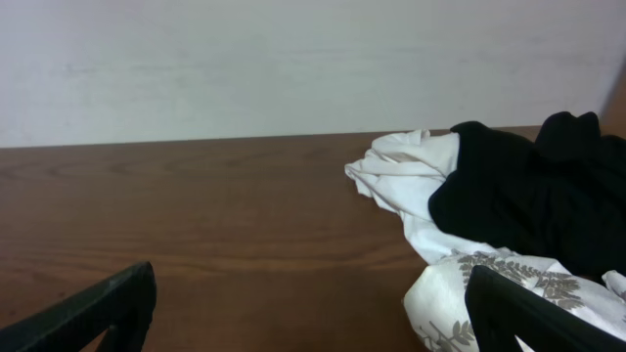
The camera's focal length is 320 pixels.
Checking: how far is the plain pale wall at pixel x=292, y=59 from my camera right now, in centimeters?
55.2 cm

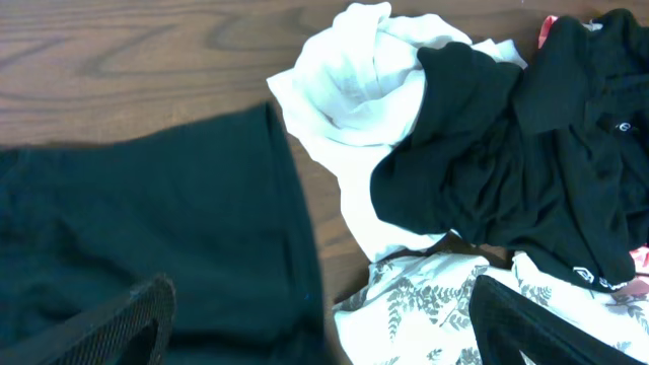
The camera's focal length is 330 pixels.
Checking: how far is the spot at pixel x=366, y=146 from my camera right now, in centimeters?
29.6 cm

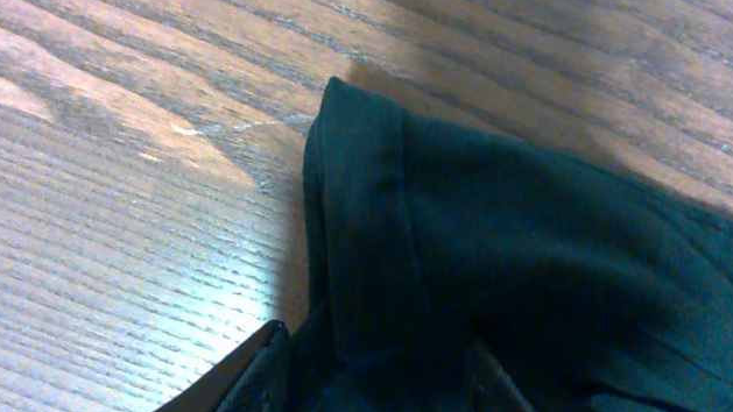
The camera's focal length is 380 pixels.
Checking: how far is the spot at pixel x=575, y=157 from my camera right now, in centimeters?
10.6 cm

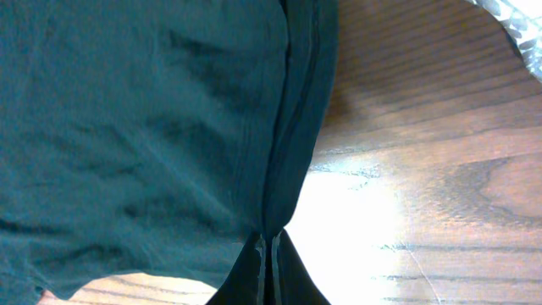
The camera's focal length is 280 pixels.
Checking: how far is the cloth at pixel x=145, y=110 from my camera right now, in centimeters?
21.8 cm

